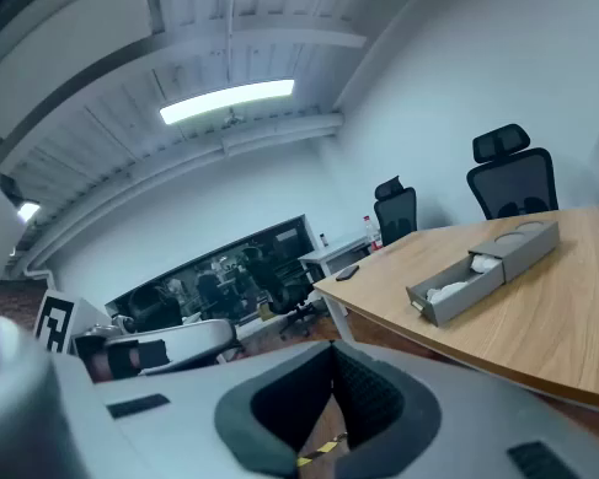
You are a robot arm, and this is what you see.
What's the straight distance from pixel [199, 290] over to pixel [357, 154] (metres)? Reply in plain English.
Measured in 3D, the distance from pixel [199, 290] to pixel [357, 154] is 3.11 m.
From this vantage point, how far off is pixel [236, 241] (metres)? Reply in plain English.
Looking through the camera, pixel [236, 241] is about 2.81 m away.
From where this photo was taken, how far away is pixel [402, 331] (metres)? Reply in plain English.
Relative to the camera, pixel [402, 331] sits at a depth of 0.33 m.
Find the distance between pixel [369, 205] and the camera. (in metres) Reply in plain English.
The distance from the camera to pixel [369, 205] comes out to 2.64 m.
For this image, is the camera closer to pixel [357, 154] or not, when compared with pixel [338, 233]? Reply YES or NO.
YES
Tell me how far it is between pixel [402, 331] and pixel [369, 205]. (in metres) Reply in plain English.
Pixel [369, 205] lies at a distance from pixel [402, 331] of about 2.55 m.
what is distance of pixel [199, 290] to the camera
(in metres) Reply in plain English.
In this image, the depth of pixel [199, 290] is roughly 2.74 m.
